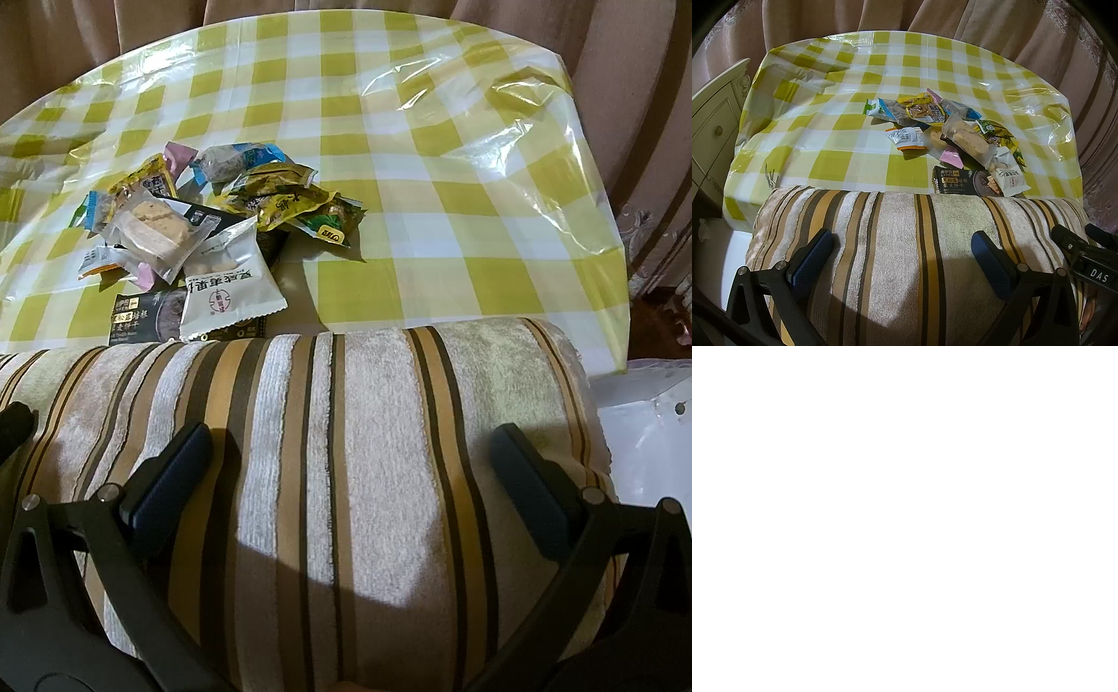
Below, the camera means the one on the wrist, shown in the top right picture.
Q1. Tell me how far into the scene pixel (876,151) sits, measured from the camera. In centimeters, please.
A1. approx. 24.6 cm

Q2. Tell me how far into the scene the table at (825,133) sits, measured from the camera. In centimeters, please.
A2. approx. 26.2 cm

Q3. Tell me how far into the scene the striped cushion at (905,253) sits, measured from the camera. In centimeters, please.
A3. approx. 9.9 cm

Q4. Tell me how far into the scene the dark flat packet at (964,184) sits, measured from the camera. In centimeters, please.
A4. approx. 20.7 cm

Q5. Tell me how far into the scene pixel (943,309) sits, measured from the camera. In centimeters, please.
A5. approx. 7.0 cm

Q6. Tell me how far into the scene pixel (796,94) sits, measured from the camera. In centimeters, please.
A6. approx. 30.5 cm

